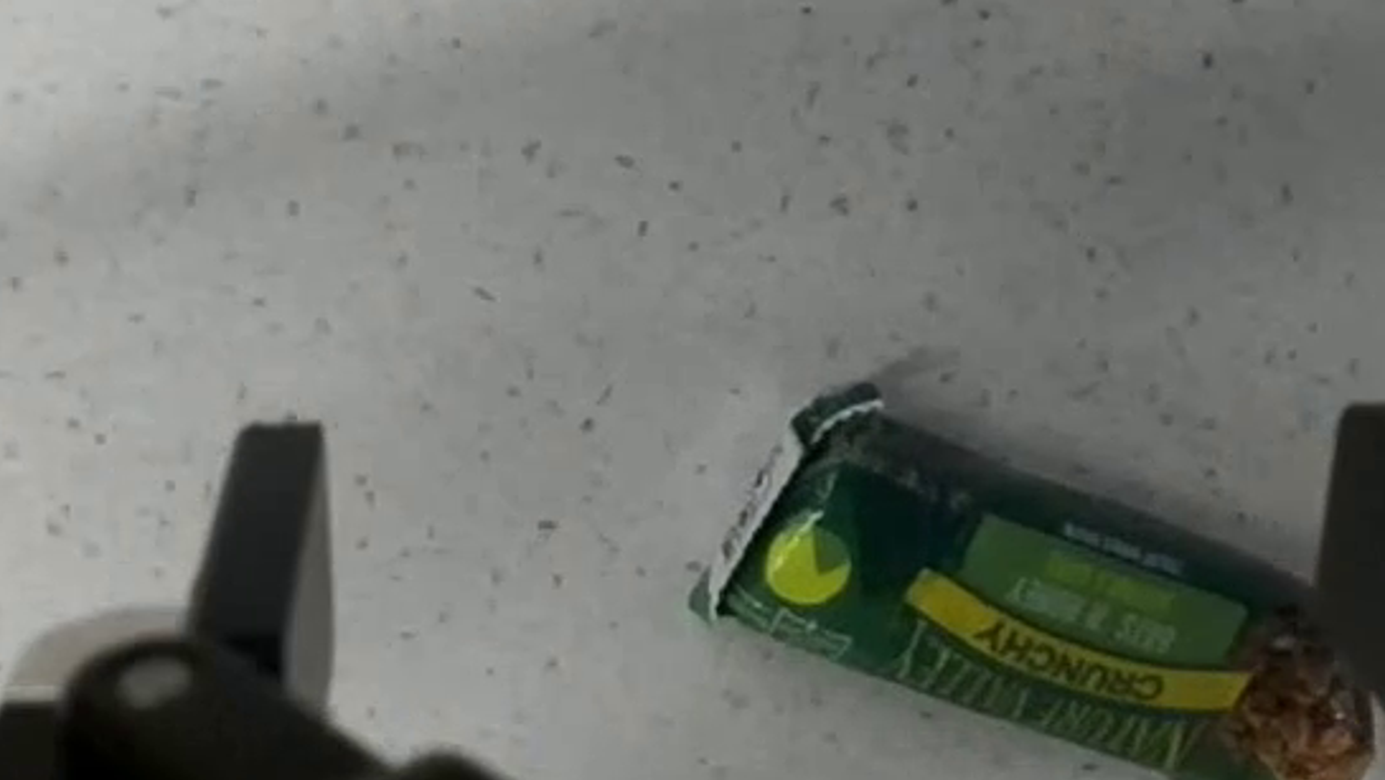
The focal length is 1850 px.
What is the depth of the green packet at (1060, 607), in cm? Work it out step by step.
True size: about 4.1 cm
Opposite edges: (1015, 721), (1103, 502)
Size in pixels = sqrt((1103 - 1015)^2 + (721 - 502)^2) = 236 px
Depth = focal length * true size / size in pixels = 1850 * 4.1 / 236 = 32.1 cm
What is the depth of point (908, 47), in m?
0.30
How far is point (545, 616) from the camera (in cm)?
33.3
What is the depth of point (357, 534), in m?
0.33
